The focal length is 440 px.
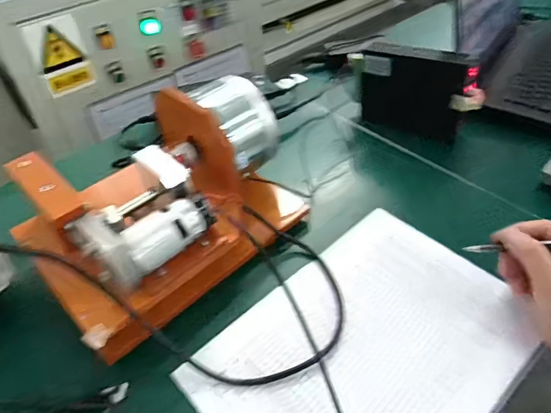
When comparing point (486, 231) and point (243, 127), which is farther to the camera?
point (486, 231)

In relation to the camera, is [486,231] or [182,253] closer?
[182,253]

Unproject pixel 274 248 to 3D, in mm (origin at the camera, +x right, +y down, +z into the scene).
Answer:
(-1, 48, 494)

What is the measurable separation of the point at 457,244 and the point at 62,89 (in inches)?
33.17

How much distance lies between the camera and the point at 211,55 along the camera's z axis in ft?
3.731

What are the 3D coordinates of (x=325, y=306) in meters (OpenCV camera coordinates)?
(0.052, 0.102, 0.445)

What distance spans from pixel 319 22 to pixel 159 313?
2.334m

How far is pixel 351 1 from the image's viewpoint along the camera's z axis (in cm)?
234.6

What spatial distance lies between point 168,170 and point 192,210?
54 millimetres

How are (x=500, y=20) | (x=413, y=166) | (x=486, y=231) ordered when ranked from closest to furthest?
(x=486, y=231), (x=413, y=166), (x=500, y=20)

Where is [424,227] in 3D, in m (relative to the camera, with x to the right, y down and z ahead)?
(0.226, 0.031, 0.660)

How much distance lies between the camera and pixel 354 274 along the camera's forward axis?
0.460 meters

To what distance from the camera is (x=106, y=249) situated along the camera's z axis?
355 mm

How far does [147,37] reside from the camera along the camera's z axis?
100.8cm

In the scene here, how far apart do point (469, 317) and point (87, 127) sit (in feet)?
2.979

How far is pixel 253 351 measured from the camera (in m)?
0.419

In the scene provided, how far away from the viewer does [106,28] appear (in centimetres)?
93.8

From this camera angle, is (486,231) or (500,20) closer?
(486,231)

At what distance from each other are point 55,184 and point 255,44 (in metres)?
0.903

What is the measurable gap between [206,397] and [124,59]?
2.772 feet

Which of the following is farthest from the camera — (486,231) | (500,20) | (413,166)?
(500,20)

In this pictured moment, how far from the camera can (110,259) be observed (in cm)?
35.7

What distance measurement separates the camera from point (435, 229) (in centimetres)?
64.5
